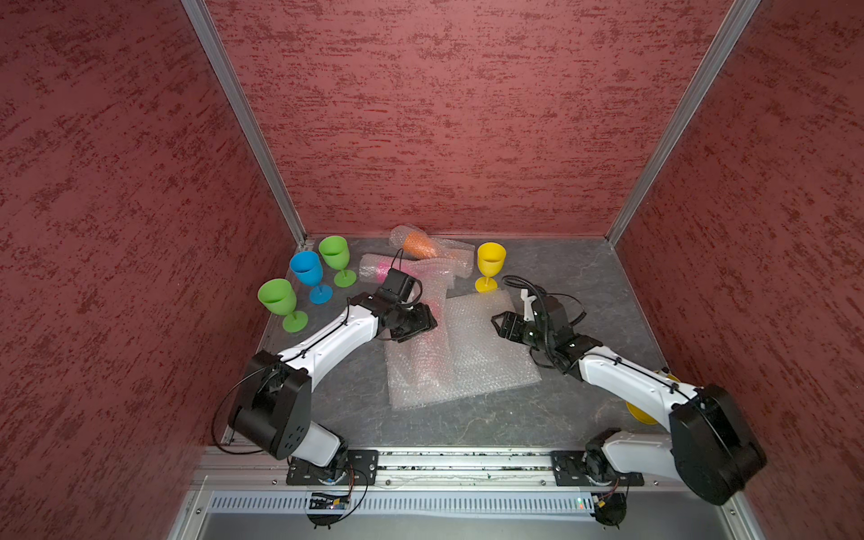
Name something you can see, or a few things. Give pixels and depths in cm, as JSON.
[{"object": "dark green glass in wrap", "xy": [335, 250], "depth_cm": 102.8}, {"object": "blue glass in bubble wrap", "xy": [308, 265], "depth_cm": 97.4}, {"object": "orange glass in bubble wrap", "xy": [411, 240], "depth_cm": 111.0}, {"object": "aluminium front rail", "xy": [426, 467], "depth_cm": 76.8}, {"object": "right base wiring plug", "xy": [607, 506], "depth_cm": 72.2}, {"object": "white slotted cable duct", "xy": [370, 502], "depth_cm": 71.9}]
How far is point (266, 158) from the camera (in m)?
0.990
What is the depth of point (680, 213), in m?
0.926
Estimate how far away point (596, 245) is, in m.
1.217
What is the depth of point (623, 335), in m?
0.988
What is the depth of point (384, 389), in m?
0.872
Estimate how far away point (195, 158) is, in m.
0.741
